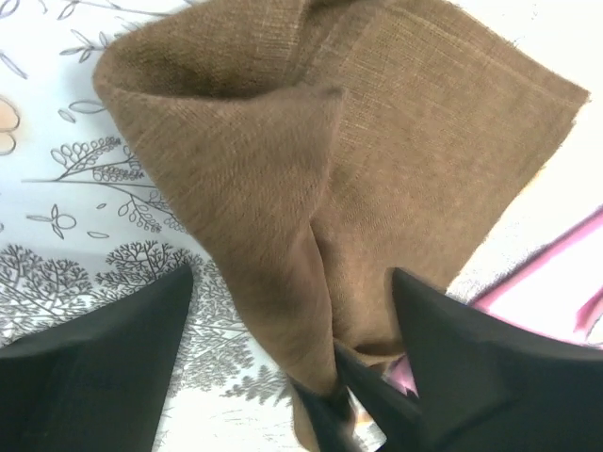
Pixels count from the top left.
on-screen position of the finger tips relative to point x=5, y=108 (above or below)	below
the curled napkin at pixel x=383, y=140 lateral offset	37 millimetres right
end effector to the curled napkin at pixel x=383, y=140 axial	40 millimetres
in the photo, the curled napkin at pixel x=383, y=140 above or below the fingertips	above
